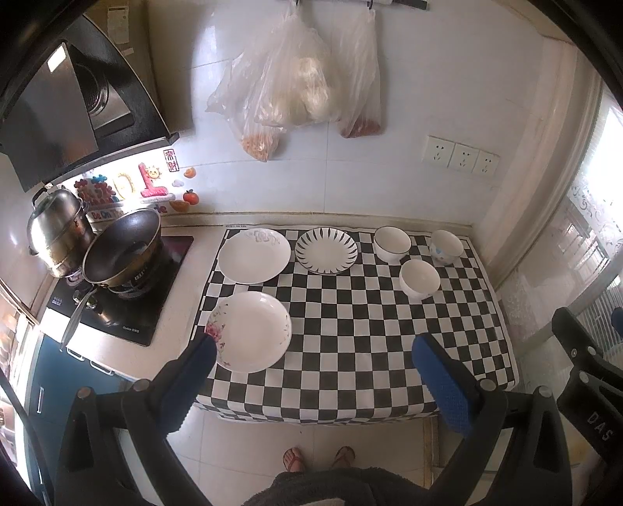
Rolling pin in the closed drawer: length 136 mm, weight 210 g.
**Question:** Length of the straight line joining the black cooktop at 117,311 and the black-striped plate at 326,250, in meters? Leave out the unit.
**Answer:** 0.607

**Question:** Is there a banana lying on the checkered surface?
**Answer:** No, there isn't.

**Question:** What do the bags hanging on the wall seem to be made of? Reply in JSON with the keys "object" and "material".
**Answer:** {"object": "hanging bags", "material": "thin translucent plastic"}

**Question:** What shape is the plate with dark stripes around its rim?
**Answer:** The striped plate is round.

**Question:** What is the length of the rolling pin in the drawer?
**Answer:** 136 mm

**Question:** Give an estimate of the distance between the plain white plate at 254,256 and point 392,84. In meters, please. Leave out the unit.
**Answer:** 0.539

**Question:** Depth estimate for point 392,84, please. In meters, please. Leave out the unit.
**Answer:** 0.388

